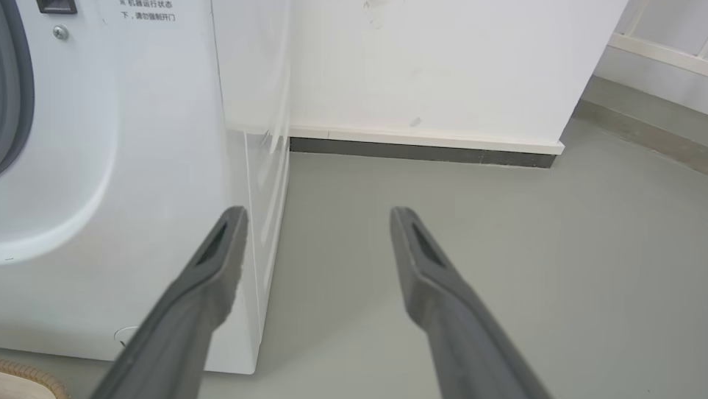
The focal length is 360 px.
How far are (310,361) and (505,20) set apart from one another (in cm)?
75.5

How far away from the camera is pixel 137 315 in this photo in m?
0.378

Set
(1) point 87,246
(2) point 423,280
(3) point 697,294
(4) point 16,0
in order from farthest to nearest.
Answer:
(3) point 697,294, (1) point 87,246, (4) point 16,0, (2) point 423,280

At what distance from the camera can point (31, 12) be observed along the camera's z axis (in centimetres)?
19.7

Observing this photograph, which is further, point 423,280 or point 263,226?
point 263,226

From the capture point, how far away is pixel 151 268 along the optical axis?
0.325m

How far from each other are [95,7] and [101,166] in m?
0.117

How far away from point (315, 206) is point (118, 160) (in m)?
0.568

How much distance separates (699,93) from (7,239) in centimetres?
175.5

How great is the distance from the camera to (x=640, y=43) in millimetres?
1248

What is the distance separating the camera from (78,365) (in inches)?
18.19

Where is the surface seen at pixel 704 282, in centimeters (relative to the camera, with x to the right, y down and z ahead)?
(67.0, 15.8, 73.8)

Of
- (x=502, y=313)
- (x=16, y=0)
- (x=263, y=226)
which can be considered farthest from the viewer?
(x=502, y=313)

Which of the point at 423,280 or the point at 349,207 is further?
the point at 349,207

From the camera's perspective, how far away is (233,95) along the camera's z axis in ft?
0.828

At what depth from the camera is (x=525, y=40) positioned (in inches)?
31.54

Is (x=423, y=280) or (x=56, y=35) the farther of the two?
(x=56, y=35)

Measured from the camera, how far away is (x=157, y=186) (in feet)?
0.861

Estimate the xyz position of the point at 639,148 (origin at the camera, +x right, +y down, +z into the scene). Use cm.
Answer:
(84.0, -15.1, 113.8)

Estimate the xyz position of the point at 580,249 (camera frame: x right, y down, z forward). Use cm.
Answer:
(45.5, 10.1, 77.7)

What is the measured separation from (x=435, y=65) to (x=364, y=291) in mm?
521

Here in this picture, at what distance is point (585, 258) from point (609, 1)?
51.9cm

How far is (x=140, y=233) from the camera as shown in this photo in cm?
29.5
